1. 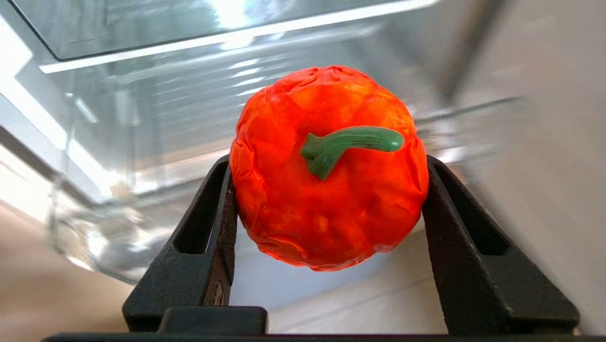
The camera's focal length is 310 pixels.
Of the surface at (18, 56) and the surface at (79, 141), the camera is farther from the surface at (79, 141).
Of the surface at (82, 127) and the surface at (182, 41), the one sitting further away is the surface at (82, 127).
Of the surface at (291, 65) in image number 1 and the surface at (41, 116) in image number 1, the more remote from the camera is the surface at (291, 65) in image number 1.
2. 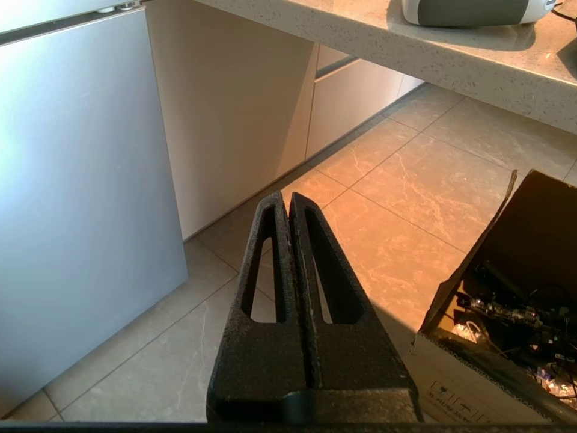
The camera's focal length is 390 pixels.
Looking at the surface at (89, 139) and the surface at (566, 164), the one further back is the surface at (566, 164).
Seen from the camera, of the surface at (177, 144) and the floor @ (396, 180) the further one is the floor @ (396, 180).
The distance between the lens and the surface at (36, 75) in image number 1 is 0.299 m.
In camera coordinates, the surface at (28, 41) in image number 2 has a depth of 0.524 m.
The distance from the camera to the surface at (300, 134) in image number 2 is 1.367 m.
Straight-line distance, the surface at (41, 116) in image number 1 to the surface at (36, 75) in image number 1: 0.049 m.
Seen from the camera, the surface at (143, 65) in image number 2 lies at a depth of 0.686 m.
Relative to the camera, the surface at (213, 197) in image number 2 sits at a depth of 1.166 m.
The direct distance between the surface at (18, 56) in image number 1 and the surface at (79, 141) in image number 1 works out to 0.112 m.
